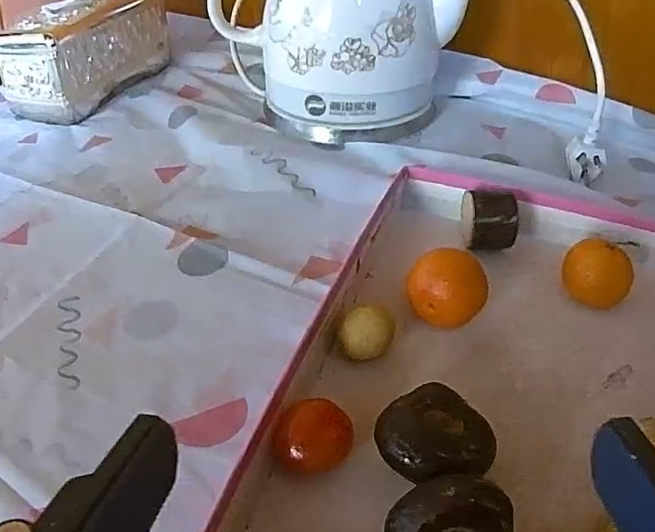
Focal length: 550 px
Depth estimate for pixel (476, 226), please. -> 11.8 inches
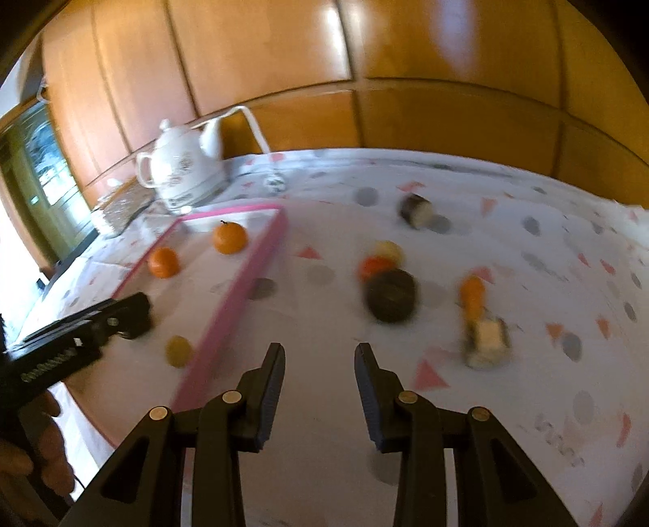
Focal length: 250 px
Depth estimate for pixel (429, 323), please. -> 7.1 inches
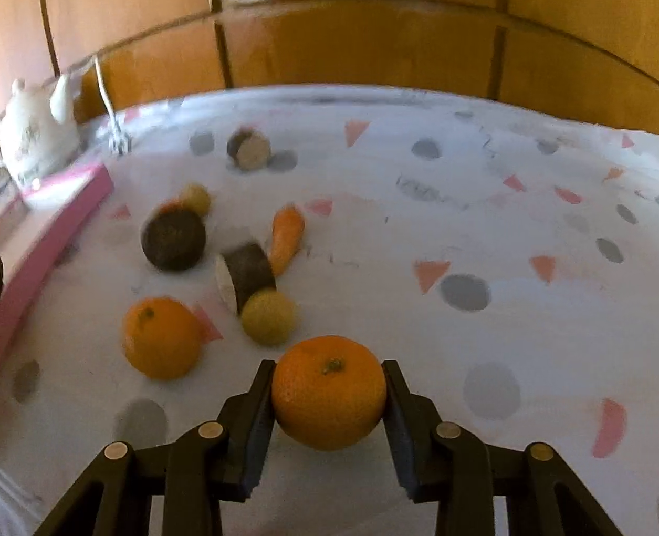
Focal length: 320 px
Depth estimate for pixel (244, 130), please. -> 10.7 inches
